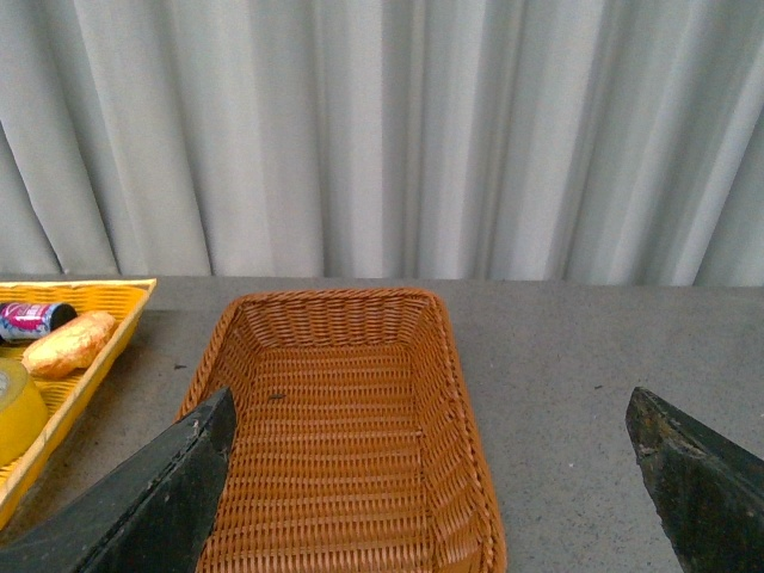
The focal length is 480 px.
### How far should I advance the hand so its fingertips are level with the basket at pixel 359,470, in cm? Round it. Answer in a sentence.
Counting only the direction the gripper points, the basket at pixel 359,470 is ahead of the jaw tips by 19 centimetres.

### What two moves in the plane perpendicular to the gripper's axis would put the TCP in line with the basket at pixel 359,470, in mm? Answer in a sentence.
Aligning the claw with the basket at pixel 359,470 in the gripper frame takes 28 millimetres to the left and 258 millimetres down.

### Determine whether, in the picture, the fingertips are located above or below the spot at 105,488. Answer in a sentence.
The fingertips appear above the spot at 105,488 in the picture.

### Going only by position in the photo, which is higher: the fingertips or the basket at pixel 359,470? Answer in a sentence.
The fingertips are higher in the photo.

